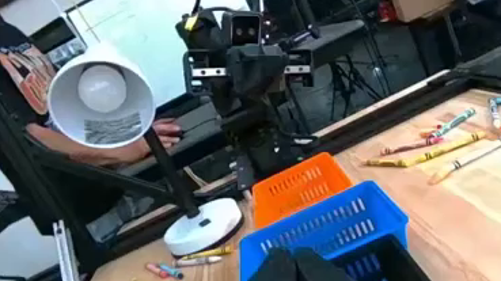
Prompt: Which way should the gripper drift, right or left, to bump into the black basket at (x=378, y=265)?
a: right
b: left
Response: a

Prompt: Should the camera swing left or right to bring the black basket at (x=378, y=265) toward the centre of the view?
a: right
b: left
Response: a

